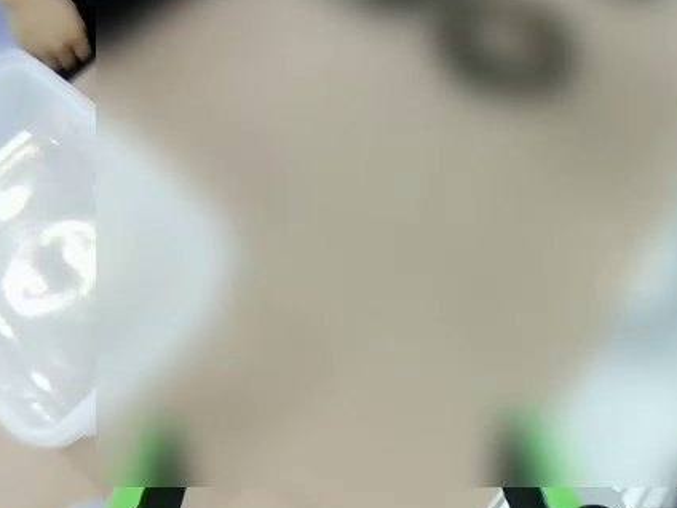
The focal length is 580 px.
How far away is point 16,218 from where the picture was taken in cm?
50.1

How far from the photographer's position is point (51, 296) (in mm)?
472

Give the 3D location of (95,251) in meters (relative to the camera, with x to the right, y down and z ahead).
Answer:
(-0.220, -0.004, 0.492)

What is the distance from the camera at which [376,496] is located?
43.3cm

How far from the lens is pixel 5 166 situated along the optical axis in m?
0.520

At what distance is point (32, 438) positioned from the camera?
325 mm

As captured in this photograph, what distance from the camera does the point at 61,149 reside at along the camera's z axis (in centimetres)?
53.1

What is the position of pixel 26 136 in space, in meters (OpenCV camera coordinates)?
(-0.321, -0.124, 0.530)

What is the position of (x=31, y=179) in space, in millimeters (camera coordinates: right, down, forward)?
(-305, -77, 518)

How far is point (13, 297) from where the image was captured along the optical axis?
1.539 feet

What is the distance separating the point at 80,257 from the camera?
48.8 centimetres

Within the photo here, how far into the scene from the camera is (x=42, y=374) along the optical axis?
1.450 feet
